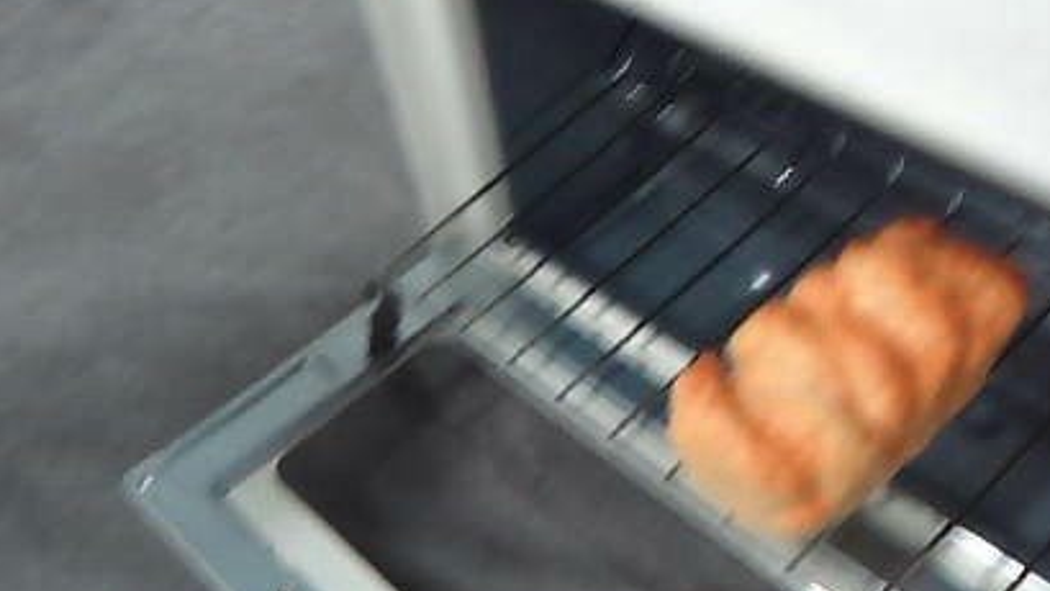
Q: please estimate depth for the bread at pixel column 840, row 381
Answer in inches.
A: About 11.9 inches.
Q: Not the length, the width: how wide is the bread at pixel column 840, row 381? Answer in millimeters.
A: About 55 millimeters.
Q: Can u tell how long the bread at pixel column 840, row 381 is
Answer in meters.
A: About 0.106 meters.
